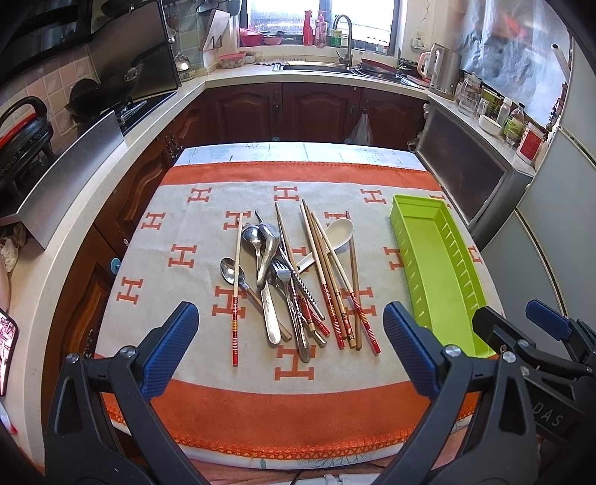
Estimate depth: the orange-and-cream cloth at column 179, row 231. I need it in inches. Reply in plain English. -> Somewhere near 14.5 inches.
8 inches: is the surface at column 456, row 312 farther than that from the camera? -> yep
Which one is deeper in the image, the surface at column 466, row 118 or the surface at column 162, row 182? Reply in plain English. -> The surface at column 466, row 118 is further away.
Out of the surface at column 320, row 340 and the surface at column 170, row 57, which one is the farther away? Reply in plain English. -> The surface at column 170, row 57 is the farther one.
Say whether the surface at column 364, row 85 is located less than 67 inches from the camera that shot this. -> yep
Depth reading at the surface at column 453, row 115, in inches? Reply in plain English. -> Maybe 27.1 inches.
